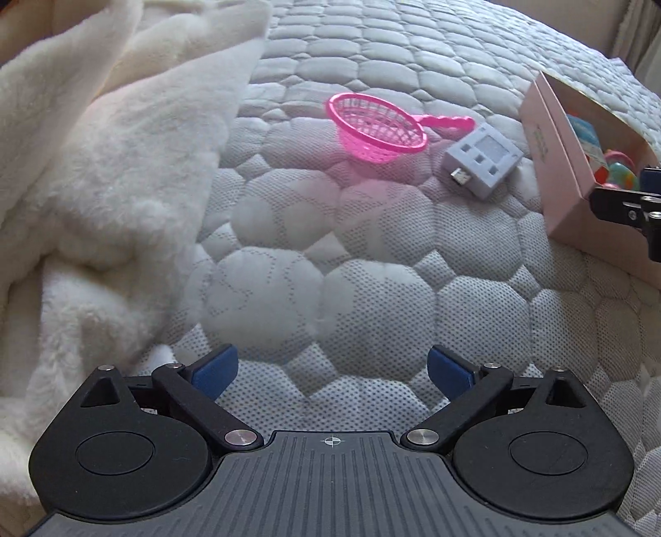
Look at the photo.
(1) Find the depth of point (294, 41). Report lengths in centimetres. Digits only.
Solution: 35.0
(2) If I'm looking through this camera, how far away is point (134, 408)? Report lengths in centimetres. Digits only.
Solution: 6.2
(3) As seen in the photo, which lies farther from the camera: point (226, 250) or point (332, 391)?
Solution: point (226, 250)
